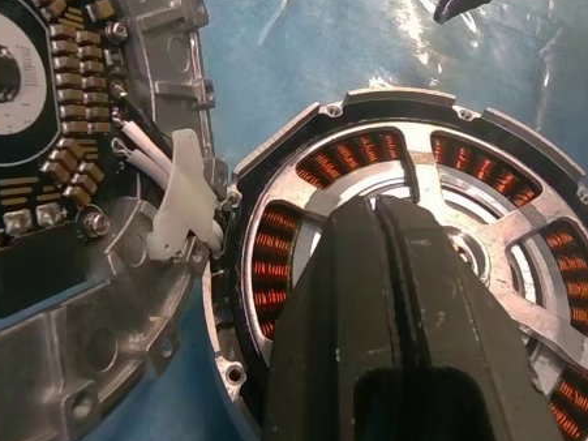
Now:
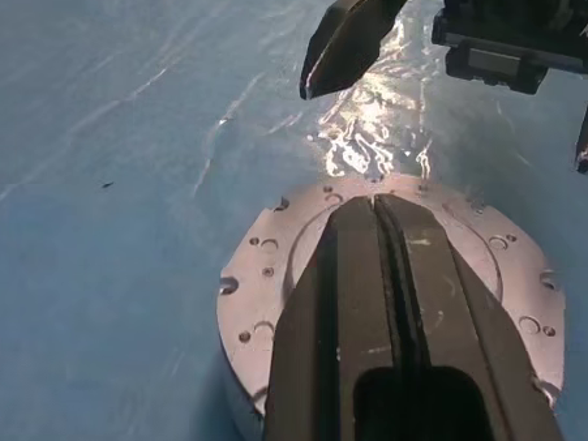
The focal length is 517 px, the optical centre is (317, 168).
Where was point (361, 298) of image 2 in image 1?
on the gripper
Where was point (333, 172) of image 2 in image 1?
[433, 48]
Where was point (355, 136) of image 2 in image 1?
hidden
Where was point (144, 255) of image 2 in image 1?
hidden
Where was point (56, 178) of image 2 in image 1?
out of view
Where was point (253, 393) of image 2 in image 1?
hidden
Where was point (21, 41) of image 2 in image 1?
out of view
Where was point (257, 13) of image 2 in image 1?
out of view
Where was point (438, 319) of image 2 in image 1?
on the gripper
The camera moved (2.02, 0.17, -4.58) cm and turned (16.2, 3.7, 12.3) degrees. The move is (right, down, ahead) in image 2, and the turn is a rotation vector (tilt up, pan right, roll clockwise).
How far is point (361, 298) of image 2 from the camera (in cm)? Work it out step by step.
Same point in image 1: it moves with the camera, so can't triangulate
Depth by eye ≈ 6.7 cm
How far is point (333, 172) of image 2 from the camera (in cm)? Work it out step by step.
Same point in image 1: (433, 48)
Lens distortion: small
Without the rotation = (433, 48) rotated by (-16.2, -3.7, -12.3) degrees = (384, 178)
Shift in x = 384 − 333 = 51 px
Pixels from centre = 384 − 317 = 67 px
Depth = (focal length × move right − pixels from centre × move ahead) / shift = (517 × 2.02 − 67 × (-4.58)) / 51 = (1044.34 − (-306.86)) / 51 = 1351.2 / 51 = 26.5 cm
